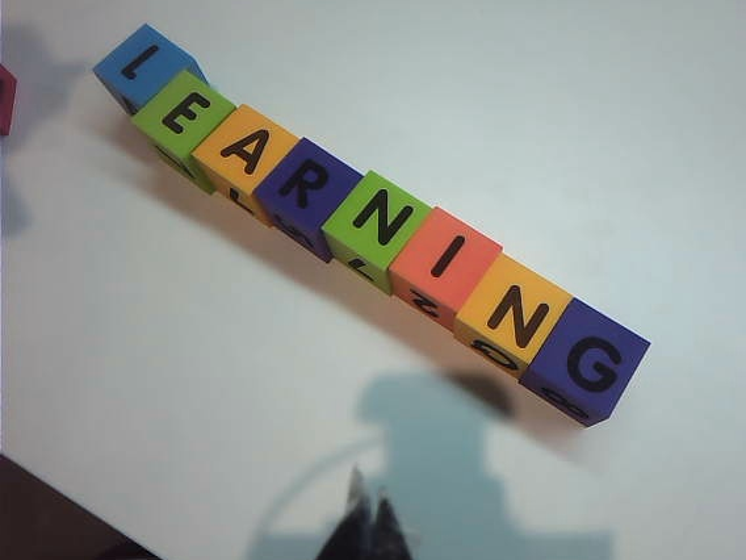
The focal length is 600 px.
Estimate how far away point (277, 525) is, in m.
0.357
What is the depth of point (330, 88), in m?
0.464
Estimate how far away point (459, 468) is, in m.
0.367
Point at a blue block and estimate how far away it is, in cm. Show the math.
Position in the image: (135, 71)
Opposite edges: (118, 100), (179, 49)
Apparent size = sqrt((179 - 118)**2 + (100 - 49)**2) = 80 px
Actual size ~ 5.5 cm
Distance = focal length * actual size / apparent size = 600 * 5.5 / 80 = 41.2 cm
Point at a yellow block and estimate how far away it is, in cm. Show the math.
Position in the image: (515, 308)
Opposite edges: (483, 354), (535, 274)
Apparent size = sqrt((535 - 483)**2 + (354 - 274)**2) = 95 px
Actual size ~ 5.9 cm
Distance = focal length * actual size / apparent size = 600 * 5.9 / 95 = 37.3 cm
